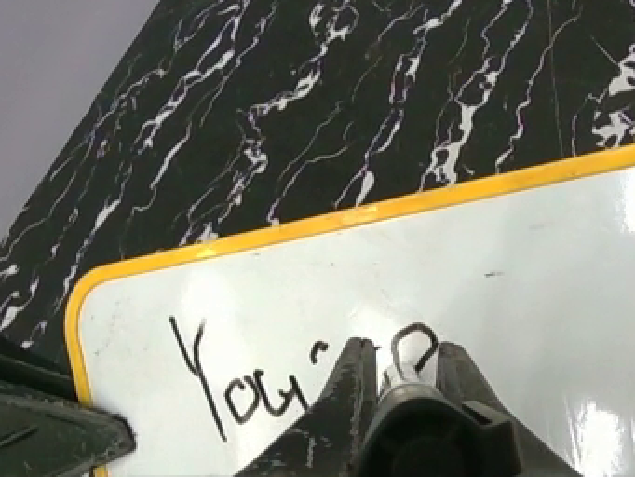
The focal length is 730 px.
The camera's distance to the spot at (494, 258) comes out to 8 inches.
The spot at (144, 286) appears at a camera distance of 11 inches.
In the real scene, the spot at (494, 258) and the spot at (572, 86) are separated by 11 inches, point to point.
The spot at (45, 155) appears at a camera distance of 28 inches.
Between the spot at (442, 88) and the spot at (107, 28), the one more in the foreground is the spot at (442, 88).
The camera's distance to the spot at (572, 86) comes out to 17 inches.
